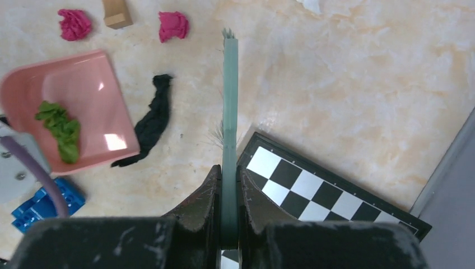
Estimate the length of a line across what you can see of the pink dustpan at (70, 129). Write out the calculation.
Physical size ~ 14.9 cm
Edges: (50, 60), (82, 169)
Size in pixels = sqrt((82 - 50)**2 + (169 - 60)**2) = 114 px
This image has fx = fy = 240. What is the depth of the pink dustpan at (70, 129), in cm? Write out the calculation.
Depth = focal length * physical size / size in pixels = 240 * 14.9 / 114 = 31.4 cm
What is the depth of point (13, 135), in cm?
17.9
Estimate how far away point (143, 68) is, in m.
0.323
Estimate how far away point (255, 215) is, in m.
0.077
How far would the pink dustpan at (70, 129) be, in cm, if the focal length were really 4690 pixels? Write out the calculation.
Depth = focal length * physical size / size in pixels = 4690 * 14.9 / 114 = 613.0 cm
